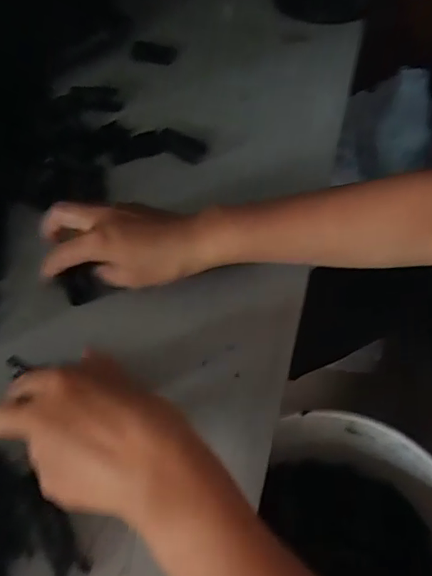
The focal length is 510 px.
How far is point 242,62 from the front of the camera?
685 mm

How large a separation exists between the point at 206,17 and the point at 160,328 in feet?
1.651

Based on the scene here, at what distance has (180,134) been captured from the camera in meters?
0.530

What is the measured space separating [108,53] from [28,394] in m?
0.473

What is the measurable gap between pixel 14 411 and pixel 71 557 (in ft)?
0.312

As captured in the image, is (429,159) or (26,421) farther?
(429,159)

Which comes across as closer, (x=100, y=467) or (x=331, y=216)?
(x=100, y=467)

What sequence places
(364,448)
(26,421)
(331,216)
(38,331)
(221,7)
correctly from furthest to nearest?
(221,7)
(364,448)
(38,331)
(331,216)
(26,421)

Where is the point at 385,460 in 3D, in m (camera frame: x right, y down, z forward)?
(0.200, 0.203, 0.599)

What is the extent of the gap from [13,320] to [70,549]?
7.15 inches

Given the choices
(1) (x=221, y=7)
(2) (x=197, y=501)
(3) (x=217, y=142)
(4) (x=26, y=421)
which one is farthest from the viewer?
(1) (x=221, y=7)

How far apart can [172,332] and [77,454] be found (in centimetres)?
13.5

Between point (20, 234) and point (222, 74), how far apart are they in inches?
14.92

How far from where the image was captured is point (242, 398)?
1.234 feet

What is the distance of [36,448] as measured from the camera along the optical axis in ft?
0.961

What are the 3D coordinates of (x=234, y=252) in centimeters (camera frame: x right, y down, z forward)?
(1.4, -2.7, 39.0)

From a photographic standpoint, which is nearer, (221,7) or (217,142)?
(217,142)

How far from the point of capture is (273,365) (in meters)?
0.386

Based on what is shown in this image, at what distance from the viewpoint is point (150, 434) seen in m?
0.275

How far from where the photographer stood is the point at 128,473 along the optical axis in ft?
0.892

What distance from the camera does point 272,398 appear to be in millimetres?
375

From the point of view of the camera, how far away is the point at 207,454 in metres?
0.274

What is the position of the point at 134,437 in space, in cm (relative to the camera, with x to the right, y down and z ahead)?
(-4.2, 7.8, 27.5)
